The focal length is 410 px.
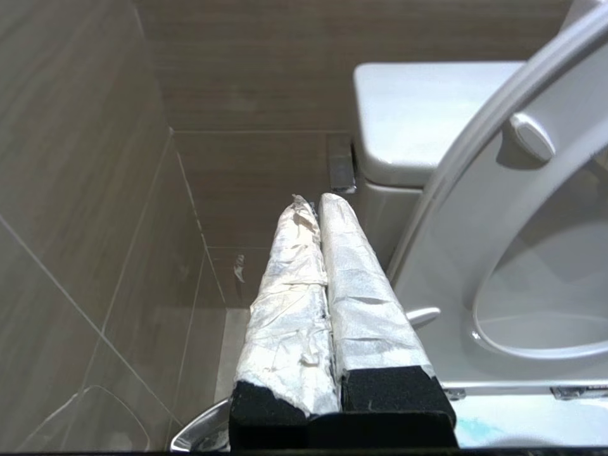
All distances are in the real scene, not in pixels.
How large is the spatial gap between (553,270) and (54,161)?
50.7 cm

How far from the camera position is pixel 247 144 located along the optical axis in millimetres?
678

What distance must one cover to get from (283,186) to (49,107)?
1.437 ft

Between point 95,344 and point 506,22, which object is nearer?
point 95,344

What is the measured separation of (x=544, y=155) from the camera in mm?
314

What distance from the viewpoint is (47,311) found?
35.5 cm

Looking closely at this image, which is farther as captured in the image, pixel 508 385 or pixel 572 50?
pixel 508 385

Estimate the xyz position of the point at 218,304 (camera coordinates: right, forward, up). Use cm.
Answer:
(-21.8, 102.9, -19.4)

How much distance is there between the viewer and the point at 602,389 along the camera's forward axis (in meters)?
0.575

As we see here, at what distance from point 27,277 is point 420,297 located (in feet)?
1.192

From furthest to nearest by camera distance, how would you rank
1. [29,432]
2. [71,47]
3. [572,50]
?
1. [71,47]
2. [29,432]
3. [572,50]

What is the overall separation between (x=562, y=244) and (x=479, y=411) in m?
0.264

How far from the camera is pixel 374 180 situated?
37.0 centimetres

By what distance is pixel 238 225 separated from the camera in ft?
2.700

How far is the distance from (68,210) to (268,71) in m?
0.329

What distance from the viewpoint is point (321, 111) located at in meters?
0.631

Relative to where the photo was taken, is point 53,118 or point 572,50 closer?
point 572,50

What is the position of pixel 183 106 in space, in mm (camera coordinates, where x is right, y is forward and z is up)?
(-183, 614, 184)

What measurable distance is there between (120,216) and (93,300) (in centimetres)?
11.7

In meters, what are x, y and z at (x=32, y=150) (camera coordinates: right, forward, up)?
(-0.231, 0.335, 0.066)

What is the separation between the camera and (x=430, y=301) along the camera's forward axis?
43.2cm

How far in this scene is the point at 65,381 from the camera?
15.13 inches

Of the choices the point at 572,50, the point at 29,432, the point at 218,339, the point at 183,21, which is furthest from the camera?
the point at 218,339
